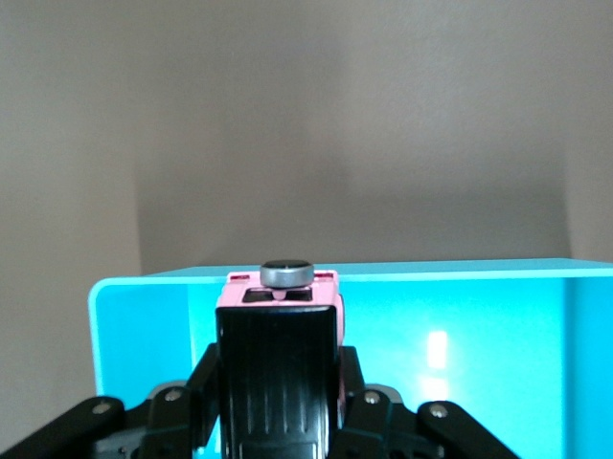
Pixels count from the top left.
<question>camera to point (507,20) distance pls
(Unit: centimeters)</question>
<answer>Point (507,20) sits about 26.4 centimeters away.</answer>
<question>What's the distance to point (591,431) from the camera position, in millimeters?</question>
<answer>253 millimeters, roughly.</answer>
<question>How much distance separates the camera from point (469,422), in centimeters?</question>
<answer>Maybe 10.2 centimeters.</answer>
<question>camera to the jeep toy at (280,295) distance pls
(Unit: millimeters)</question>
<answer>138 millimeters, roughly.</answer>
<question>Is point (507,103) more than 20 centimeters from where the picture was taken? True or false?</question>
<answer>true</answer>
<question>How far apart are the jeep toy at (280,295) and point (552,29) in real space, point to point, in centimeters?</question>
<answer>The distance is about 27.7 centimeters.</answer>
